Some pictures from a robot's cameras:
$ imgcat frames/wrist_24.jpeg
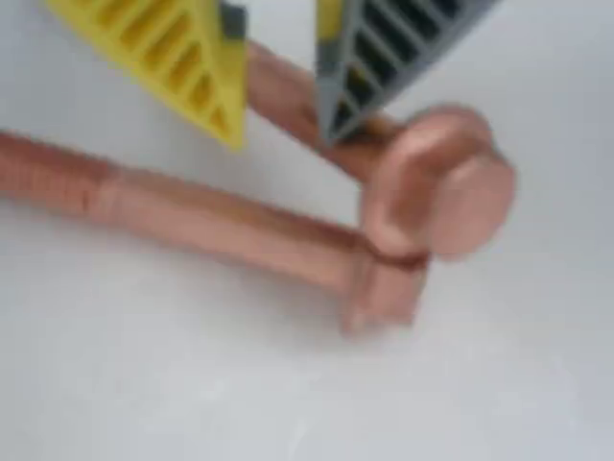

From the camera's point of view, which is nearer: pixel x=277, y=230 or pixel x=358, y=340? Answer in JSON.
{"result": "pixel x=277, y=230"}
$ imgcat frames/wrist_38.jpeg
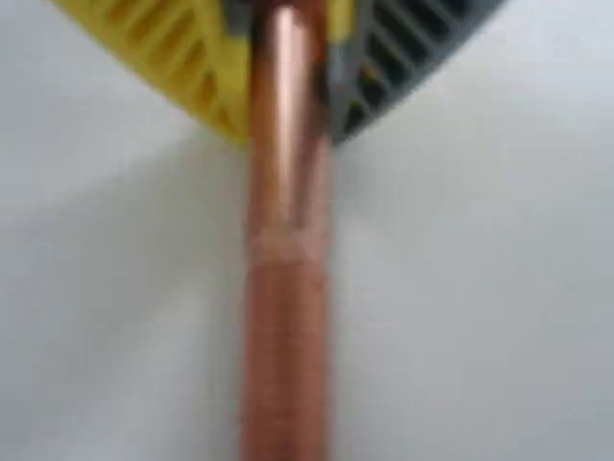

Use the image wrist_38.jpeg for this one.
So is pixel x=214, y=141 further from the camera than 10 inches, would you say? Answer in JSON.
{"result": false}
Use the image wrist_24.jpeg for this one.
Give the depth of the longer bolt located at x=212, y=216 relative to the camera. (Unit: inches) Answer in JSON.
{"result_in": 5.0}
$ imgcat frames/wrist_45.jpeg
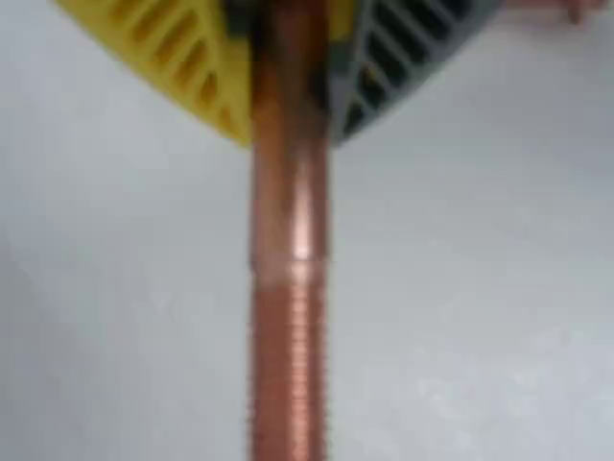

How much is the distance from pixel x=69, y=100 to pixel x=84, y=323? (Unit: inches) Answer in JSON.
{"result_in": 4.5}
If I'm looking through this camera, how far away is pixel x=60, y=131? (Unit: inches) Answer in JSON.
{"result_in": 7.6}
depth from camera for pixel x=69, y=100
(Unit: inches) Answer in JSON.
{"result_in": 7.4}
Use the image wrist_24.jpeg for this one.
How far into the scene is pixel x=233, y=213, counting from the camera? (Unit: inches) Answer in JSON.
{"result_in": 5.0}
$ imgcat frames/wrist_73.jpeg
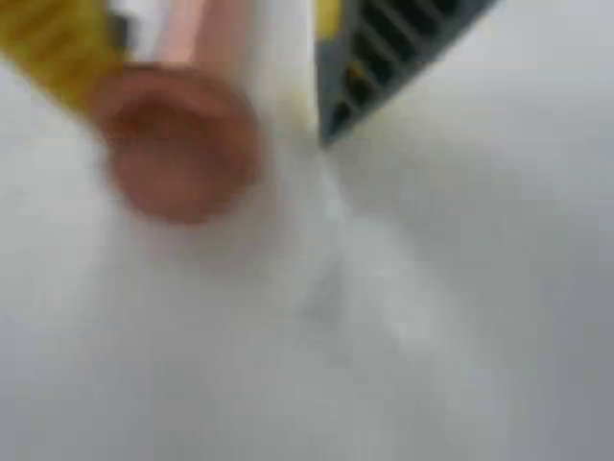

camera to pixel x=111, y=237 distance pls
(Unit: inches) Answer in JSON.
{"result_in": 4.6}
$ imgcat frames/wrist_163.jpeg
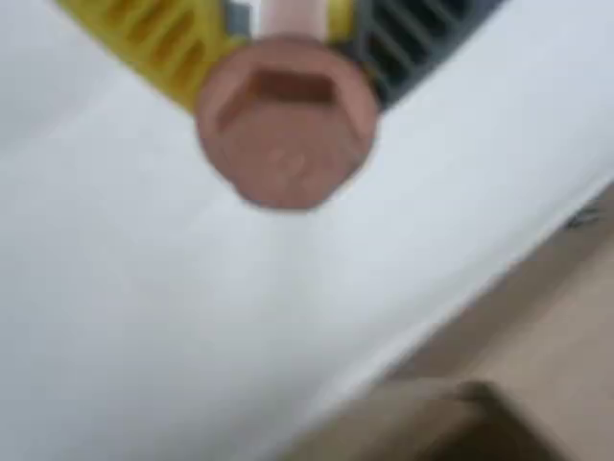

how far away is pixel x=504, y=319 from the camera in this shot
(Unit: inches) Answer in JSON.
{"result_in": 6.5}
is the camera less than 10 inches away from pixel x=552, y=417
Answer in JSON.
{"result": true}
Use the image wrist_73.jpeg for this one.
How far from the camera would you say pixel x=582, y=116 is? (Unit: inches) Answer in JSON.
{"result_in": 4.4}
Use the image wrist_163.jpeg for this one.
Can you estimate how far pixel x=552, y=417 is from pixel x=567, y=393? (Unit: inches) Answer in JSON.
{"result_in": 0.4}
